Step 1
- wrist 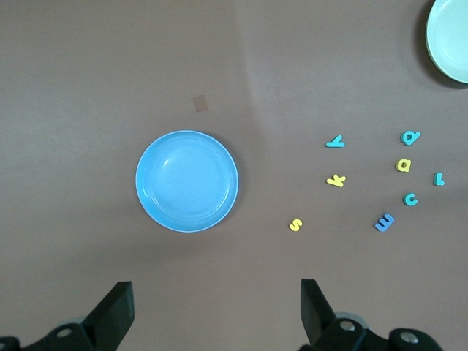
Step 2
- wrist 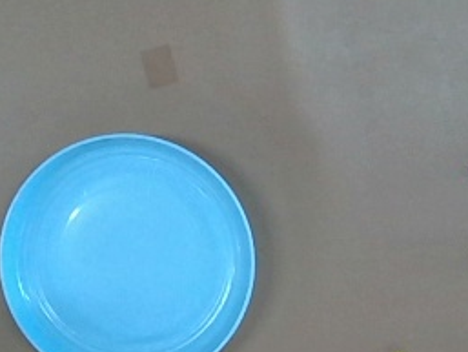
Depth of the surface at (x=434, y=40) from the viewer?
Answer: I'd estimate 55.6 cm.
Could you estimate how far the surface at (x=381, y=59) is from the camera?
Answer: Around 55.7 cm.
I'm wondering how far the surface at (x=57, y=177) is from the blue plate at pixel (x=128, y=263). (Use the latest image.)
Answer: Somewhere around 8.6 cm.
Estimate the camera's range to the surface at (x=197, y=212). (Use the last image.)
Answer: Around 55.7 cm.
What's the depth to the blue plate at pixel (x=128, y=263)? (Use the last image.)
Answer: Estimated at 56.0 cm.
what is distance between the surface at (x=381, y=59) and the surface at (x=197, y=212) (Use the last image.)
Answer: About 18.6 cm.
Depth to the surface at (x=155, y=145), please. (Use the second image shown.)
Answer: Around 54.2 cm.
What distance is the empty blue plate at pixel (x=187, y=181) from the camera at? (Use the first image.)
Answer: The camera is 56.2 cm from the empty blue plate at pixel (x=187, y=181).
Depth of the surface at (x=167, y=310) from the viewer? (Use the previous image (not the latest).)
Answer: I'd estimate 60.4 cm.
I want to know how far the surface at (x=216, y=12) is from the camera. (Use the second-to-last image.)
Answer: 52.6 cm, roughly.
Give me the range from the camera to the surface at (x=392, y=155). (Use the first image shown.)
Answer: Close to 55.9 cm.
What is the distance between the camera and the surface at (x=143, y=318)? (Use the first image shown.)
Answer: It's 60.7 cm away.
